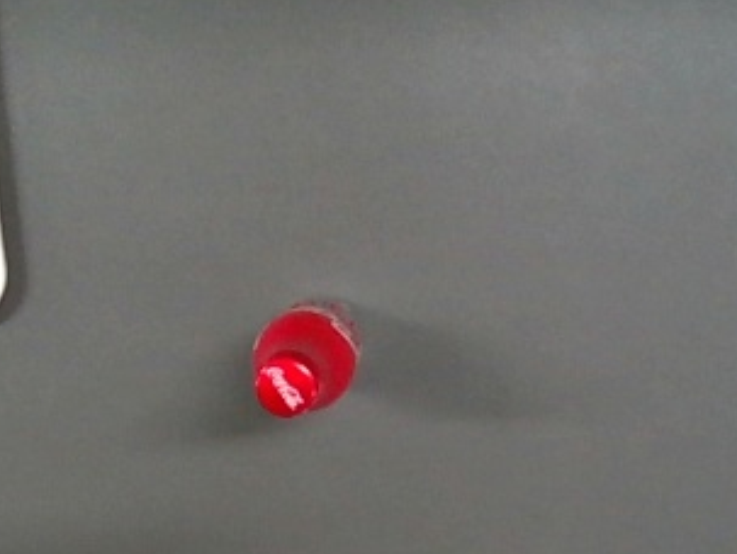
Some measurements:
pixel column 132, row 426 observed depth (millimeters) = 602
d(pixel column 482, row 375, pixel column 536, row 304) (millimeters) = 56
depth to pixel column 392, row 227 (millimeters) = 595
